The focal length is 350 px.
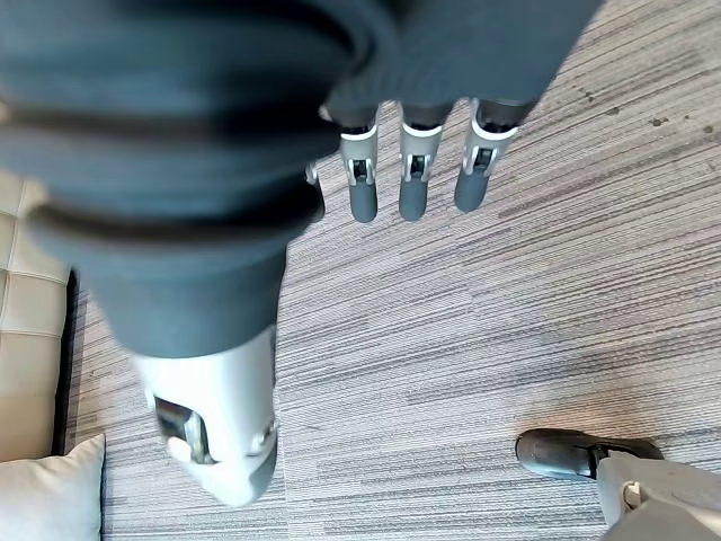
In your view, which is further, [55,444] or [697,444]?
[55,444]

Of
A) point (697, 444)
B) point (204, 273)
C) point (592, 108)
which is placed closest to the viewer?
point (204, 273)

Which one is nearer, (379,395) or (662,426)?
(662,426)

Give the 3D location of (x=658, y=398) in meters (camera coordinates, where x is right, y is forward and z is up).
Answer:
(0.431, 0.488, -0.151)

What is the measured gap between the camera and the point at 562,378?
542 mm

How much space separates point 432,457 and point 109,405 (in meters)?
0.924

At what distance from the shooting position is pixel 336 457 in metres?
0.685

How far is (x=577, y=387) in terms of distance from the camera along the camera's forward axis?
0.532 meters

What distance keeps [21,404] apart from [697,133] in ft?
5.365

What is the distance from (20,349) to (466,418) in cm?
126.6

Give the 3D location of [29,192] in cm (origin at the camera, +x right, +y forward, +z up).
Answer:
(-108.4, 122.0, 33.2)

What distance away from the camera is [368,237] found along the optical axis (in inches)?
28.68

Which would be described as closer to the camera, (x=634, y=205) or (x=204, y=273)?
(x=204, y=273)

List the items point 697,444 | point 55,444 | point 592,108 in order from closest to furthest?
point 697,444, point 592,108, point 55,444

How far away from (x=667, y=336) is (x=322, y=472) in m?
0.604

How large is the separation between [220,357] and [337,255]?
0.693 meters

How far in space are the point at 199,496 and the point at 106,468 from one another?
36.6cm

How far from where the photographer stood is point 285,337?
2.581 ft

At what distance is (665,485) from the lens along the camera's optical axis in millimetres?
272

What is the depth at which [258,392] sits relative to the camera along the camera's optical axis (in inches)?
3.24

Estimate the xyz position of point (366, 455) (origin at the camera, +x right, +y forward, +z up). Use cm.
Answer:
(4.1, 65.9, -30.9)

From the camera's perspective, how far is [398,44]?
0.062 m

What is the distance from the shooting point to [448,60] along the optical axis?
2.68 inches
